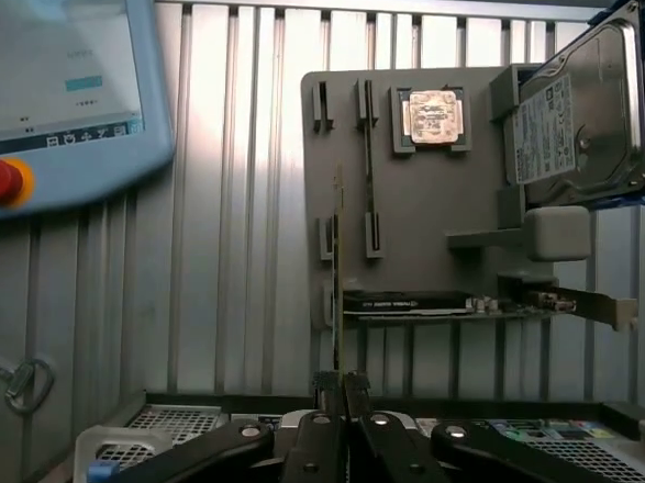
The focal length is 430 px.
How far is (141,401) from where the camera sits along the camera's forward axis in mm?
339

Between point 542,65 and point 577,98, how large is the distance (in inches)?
2.33

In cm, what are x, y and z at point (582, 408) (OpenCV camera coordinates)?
(21.4, 13.8, 35.6)

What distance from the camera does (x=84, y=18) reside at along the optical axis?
1.085 ft

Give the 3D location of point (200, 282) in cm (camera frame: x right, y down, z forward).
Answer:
(-10.2, 3.4, 35.8)

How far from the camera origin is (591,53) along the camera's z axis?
253 mm

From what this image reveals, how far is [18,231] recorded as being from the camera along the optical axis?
35.0cm

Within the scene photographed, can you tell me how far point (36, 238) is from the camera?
352 mm

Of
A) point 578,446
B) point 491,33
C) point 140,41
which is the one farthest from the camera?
point 491,33

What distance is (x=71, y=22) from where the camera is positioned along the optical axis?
33.0 centimetres

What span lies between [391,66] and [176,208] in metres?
0.220

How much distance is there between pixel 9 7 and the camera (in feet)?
1.080

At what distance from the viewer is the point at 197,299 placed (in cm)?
35.7

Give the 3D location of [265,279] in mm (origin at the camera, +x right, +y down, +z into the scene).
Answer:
(-48, 32, 361)

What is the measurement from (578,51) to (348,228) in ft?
0.638

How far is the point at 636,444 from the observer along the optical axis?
1.031 feet

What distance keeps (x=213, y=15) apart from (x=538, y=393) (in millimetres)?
427

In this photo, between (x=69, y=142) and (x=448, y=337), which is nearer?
(x=69, y=142)

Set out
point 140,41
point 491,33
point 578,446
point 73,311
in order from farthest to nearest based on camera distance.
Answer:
point 491,33
point 73,311
point 140,41
point 578,446

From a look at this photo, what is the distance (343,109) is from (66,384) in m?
0.324

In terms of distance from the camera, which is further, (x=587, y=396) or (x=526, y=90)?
(x=587, y=396)

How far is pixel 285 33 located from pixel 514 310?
28.9 cm

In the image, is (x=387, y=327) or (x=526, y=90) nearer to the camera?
(x=526, y=90)
